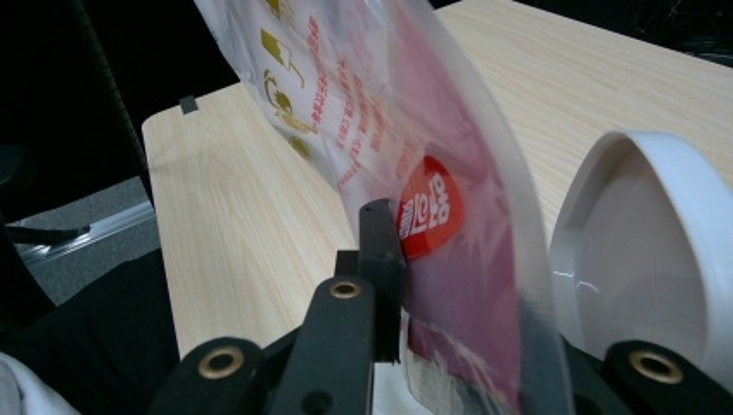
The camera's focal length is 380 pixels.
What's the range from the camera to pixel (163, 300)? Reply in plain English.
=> About 38.4 cm.
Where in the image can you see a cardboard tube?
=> I can't find the cardboard tube in this picture.
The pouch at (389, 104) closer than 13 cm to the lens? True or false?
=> True
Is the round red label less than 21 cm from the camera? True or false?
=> True
